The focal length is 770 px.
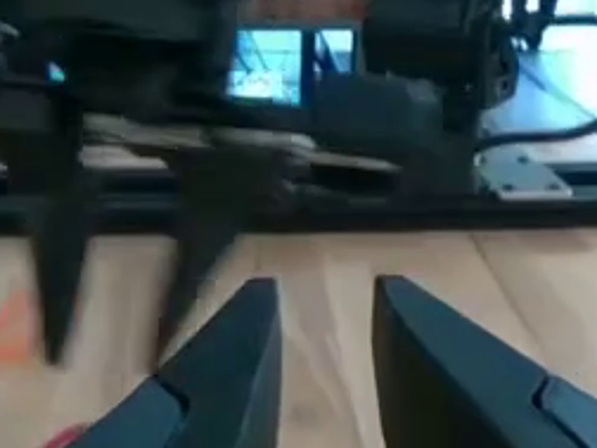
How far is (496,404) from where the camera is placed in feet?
0.235

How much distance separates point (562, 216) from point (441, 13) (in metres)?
0.164

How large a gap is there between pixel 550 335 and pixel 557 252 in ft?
0.332

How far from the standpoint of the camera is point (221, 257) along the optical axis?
25.1 centimetres

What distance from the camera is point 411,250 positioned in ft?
1.590

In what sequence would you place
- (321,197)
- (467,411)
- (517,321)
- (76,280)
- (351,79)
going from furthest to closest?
(321,197)
(517,321)
(76,280)
(351,79)
(467,411)

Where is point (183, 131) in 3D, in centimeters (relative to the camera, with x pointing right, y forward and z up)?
(-3.7, 24.6, 3.0)

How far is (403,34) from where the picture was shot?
1.489 ft

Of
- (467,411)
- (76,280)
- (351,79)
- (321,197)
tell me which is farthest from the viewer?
(321,197)

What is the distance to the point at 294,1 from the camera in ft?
4.757

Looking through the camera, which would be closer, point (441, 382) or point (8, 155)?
point (441, 382)

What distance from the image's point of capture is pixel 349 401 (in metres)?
0.345

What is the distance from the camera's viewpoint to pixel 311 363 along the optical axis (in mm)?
370

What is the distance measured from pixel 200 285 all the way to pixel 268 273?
0.203 metres

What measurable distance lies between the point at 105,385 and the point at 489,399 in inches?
11.89

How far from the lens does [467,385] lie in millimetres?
76

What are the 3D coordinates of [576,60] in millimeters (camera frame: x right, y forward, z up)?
(1509, 4221, 891)

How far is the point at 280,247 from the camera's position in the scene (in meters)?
0.481

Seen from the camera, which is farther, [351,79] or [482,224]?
[482,224]

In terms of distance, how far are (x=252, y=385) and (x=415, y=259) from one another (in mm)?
405

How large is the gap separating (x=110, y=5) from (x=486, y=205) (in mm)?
353

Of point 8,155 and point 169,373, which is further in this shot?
point 8,155

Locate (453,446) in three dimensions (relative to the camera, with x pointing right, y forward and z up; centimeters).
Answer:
(1.5, 7.9, -2.2)
